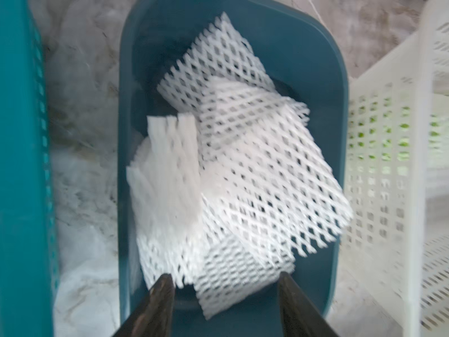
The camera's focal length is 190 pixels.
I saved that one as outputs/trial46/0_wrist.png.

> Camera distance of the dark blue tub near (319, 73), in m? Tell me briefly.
About 0.151 metres.
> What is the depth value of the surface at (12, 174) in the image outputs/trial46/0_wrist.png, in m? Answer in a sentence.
It's 0.061 metres away.
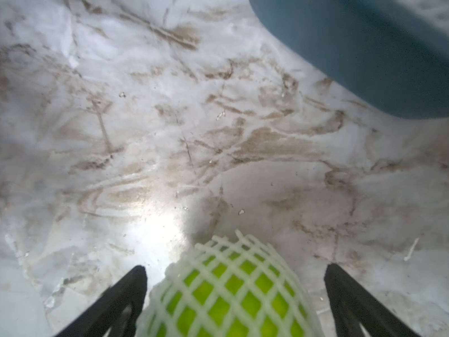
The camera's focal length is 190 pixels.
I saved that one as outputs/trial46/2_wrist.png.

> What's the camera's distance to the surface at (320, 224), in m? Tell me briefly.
Roughly 0.117 metres.
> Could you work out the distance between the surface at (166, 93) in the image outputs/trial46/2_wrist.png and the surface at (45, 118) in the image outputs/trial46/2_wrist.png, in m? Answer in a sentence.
I get 0.083 metres.
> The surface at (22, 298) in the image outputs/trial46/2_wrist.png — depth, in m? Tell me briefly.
Roughly 0.147 metres.
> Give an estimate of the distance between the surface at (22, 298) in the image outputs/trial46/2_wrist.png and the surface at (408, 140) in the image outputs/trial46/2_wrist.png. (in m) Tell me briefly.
About 0.279 metres, straight-line.
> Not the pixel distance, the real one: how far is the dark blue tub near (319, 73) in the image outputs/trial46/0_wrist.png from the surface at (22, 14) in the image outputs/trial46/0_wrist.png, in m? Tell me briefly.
roughly 0.166 metres
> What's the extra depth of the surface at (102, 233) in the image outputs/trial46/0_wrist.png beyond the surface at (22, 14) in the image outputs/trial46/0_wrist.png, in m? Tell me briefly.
Roughly 0.095 metres farther from the camera.
